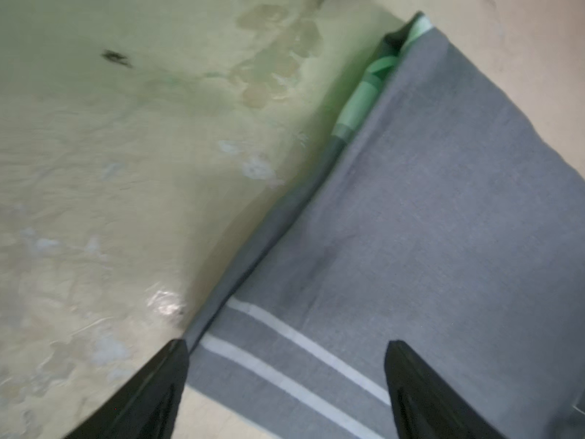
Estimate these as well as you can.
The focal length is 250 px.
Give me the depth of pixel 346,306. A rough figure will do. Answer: 15 cm
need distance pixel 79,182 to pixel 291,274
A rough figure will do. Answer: 12 cm
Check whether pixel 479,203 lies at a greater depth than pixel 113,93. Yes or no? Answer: yes
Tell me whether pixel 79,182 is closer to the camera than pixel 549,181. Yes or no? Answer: yes
